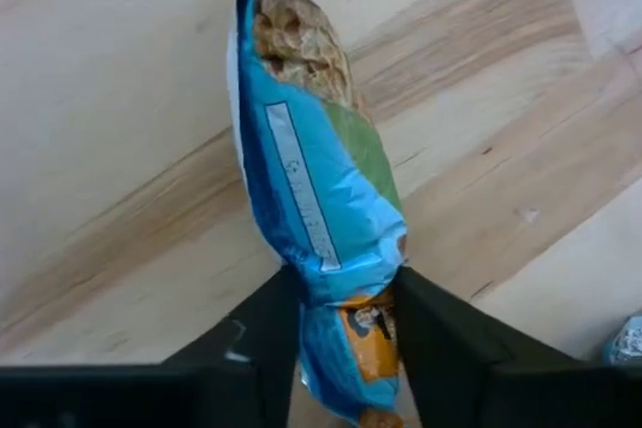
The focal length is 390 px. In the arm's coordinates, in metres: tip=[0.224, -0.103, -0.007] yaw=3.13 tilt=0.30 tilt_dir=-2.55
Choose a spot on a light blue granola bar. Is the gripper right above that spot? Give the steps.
Light blue granola bar: at (319, 199)
Spot straight below the gripper: (346, 283)
Offset right in the picture: about -0.015 m
Offset up in the picture: about 0.028 m
Picture right, in the arm's axes = (cos(yaw), sin(yaw)) = (cos(3.13), sin(3.13)) = (-1.000, 0.012)
Picture up, in the arm's axes = (-sin(yaw), cos(yaw)) = (-0.012, -1.000)
Move = offset right * picture right + offset up * picture up = -0.015 * (-1.000, 0.012) + 0.028 * (-0.012, -1.000) = (0.015, -0.028) m
Goal = tip + move = (0.224, -0.103) + (0.015, -0.028) = (0.239, -0.131) m
Distance to move = sqrt(0.015^2 + (-0.028)^2) = 0.032 m
Lined up (within 0.02 m)? 0.032 >= 0.02, so no
